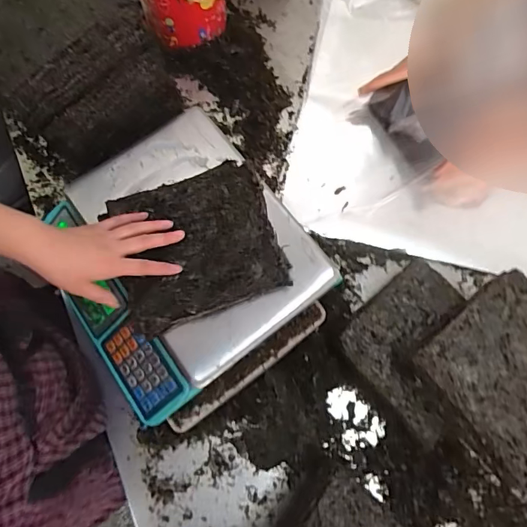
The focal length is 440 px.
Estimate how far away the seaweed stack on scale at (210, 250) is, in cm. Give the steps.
Edge pixels: (121, 284), (275, 232)
Real span ≈ 20.8 cm
Span in pixels = √((275 − 121)² + (284 − 232)²) = 163 px
Depth = focal length × real span / span in pixels = 440 × 20.8 / 163 = 56.1 cm
